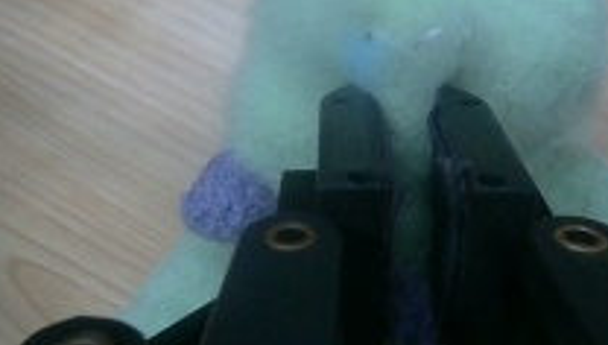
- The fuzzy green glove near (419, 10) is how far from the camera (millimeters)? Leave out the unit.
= 88
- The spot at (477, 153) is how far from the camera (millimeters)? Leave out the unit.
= 72
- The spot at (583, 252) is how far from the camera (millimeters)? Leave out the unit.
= 63
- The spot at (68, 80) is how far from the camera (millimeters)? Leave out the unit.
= 207
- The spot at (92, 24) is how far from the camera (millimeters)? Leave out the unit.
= 214
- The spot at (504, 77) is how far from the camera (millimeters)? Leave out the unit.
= 89
